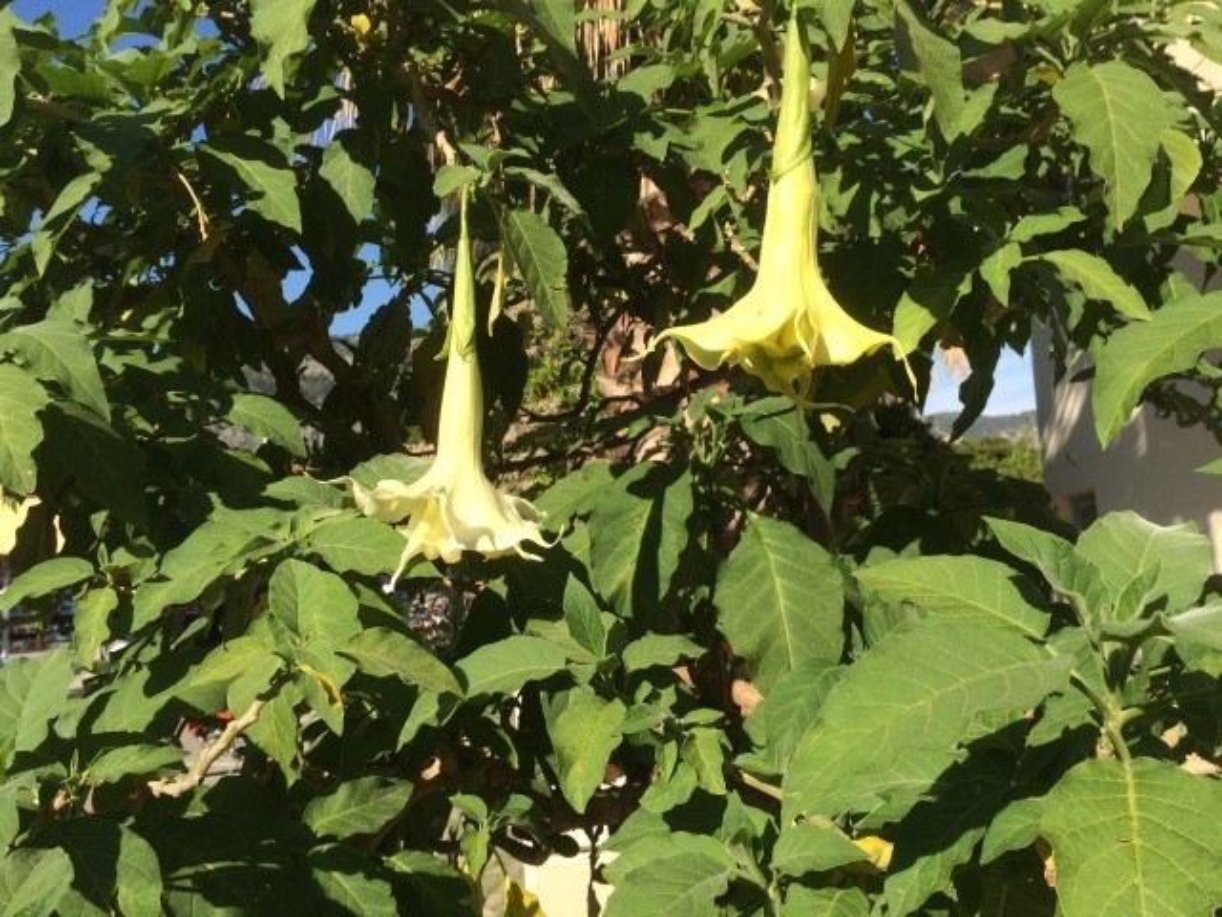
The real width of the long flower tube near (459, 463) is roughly 13 cm.
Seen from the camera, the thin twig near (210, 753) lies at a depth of 158 cm.
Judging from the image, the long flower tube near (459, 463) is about 25 cm long.
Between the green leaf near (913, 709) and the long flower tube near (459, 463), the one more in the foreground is the green leaf.
